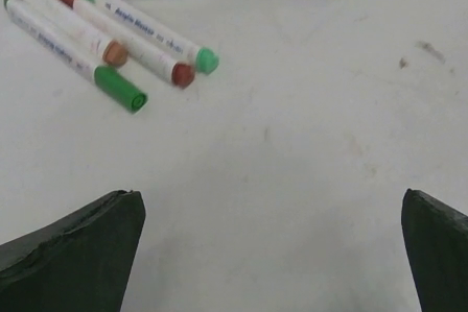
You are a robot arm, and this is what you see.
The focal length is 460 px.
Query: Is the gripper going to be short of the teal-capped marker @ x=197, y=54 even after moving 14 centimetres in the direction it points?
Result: No
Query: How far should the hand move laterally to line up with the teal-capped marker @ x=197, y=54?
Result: Roughly 3.9 centimetres left.
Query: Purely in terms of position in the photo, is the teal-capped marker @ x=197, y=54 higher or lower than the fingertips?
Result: In the photo, the teal-capped marker @ x=197, y=54 appears higher than the fingertips.
